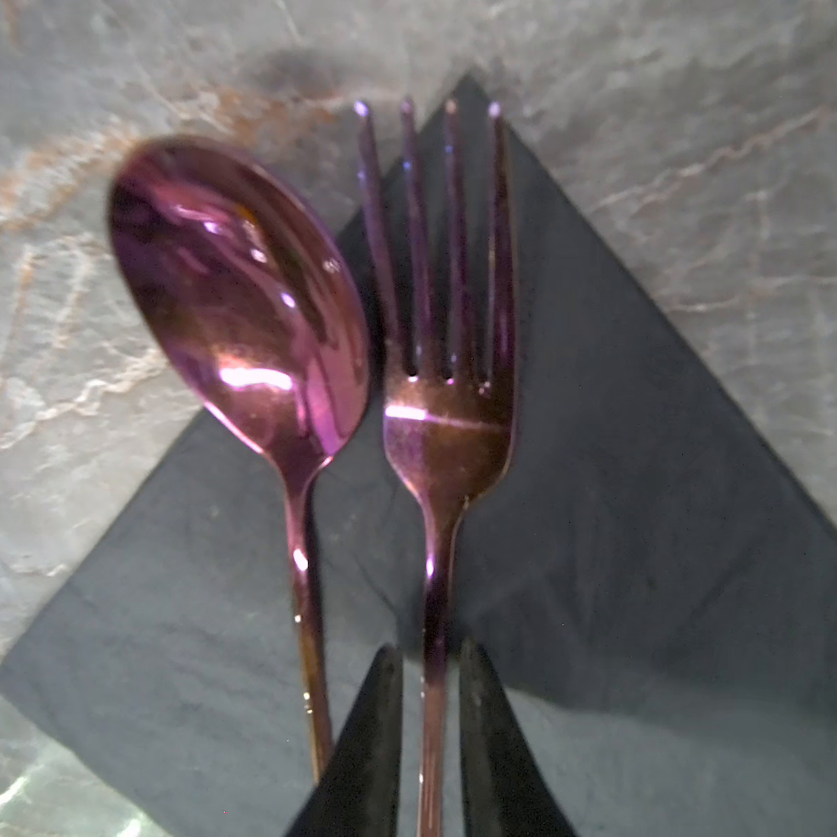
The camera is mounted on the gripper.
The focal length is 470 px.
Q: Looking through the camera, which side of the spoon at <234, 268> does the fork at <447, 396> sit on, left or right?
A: Right
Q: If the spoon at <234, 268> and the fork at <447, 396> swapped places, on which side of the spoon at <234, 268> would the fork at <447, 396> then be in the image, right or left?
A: Left
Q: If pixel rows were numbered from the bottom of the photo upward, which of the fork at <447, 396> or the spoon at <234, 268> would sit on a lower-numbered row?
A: The fork
